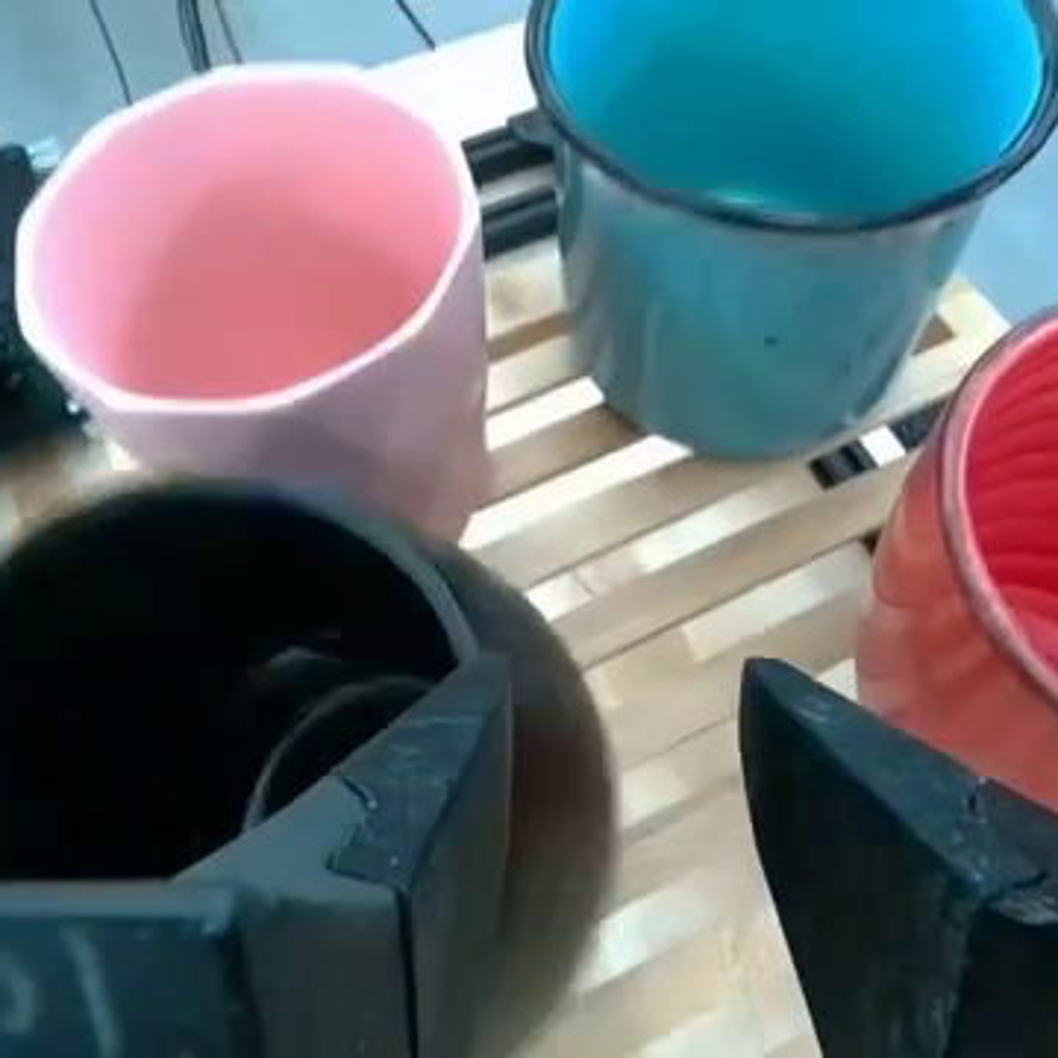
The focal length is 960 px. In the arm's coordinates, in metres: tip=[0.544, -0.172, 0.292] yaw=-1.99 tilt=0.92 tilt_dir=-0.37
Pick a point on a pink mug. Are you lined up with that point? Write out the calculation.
Pink mug: at (260, 280)
Going straight down, the gripper lands at: (621, 907)
Gap right in the picture ≈ -0.073 m
Gap up in the picture ≈ 0.113 m
Picture right, in the arm's axes = (cos(yaw), sin(yaw)) = (cos(-1.99), sin(-1.99)) = (-0.407, -0.913)
Picture up, in the arm's axes = (-sin(yaw), cos(yaw)) = (0.913, -0.407)
Move = gap right × picture right + gap up × picture up = -0.073 × (-0.407, -0.913) + 0.113 × (0.913, -0.407) = (0.133, 0.021) m
New position = tip + move = (0.544, -0.172) + (0.133, 0.021) = (0.677, -0.151) m
Length of the move = √(0.133² + 0.021²) = 0.135 m
Lined up (within 0.02 m)? 0.135 ≥ 0.02, so no
